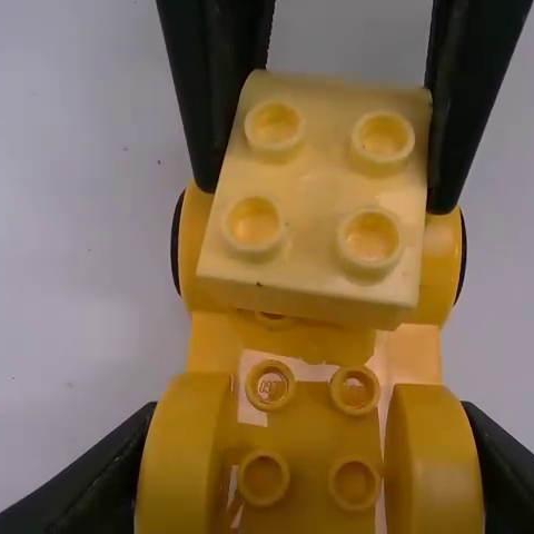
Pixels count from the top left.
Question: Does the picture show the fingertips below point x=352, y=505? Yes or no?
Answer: no

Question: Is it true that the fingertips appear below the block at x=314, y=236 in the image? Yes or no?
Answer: yes

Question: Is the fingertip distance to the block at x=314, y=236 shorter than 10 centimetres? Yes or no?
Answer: yes

